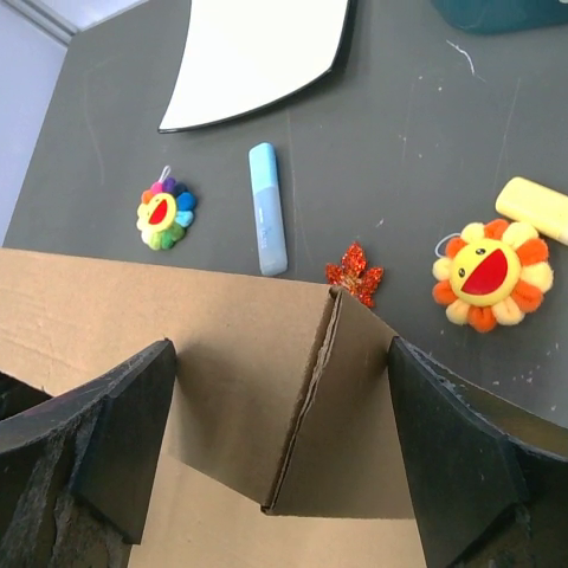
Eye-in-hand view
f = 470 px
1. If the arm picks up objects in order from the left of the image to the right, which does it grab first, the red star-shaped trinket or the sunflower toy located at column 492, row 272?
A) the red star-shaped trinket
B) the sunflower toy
A
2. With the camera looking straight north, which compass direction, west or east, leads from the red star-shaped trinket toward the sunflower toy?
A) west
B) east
B
